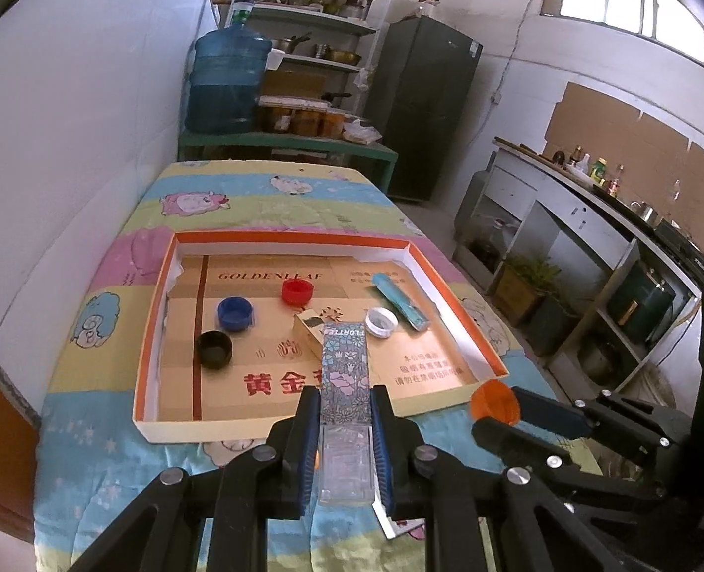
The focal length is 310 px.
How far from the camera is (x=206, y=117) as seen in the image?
0.831 metres

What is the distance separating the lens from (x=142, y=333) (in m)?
0.217

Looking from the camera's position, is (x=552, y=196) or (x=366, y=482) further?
(x=552, y=196)

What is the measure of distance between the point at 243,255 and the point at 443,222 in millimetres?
2095

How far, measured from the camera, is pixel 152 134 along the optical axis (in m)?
0.478

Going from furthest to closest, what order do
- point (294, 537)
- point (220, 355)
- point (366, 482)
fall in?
point (220, 355) > point (294, 537) > point (366, 482)

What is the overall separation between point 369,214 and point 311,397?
1.541 ft

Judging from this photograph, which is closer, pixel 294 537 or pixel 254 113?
pixel 294 537

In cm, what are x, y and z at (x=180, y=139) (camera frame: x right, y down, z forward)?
(-55.2, -49.6, 80.1)

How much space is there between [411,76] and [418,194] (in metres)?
0.971

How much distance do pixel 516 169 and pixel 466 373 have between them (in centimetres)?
133.5

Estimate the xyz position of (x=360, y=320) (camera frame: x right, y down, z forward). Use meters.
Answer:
(0.008, 0.033, 0.294)

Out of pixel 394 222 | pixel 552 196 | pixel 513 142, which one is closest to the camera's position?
pixel 394 222

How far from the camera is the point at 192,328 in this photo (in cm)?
23.0

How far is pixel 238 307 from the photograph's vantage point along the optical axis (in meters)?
0.250

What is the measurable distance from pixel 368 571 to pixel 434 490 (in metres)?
0.133

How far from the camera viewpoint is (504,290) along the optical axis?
135.0 cm

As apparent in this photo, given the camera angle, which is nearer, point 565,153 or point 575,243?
point 575,243

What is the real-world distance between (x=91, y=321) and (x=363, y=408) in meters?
0.265

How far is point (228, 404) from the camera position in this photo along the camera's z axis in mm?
192

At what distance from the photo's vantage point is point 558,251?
4.421 ft

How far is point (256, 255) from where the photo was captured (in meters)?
0.344

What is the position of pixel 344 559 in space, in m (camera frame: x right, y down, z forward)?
(-0.003, 0.160, 0.126)
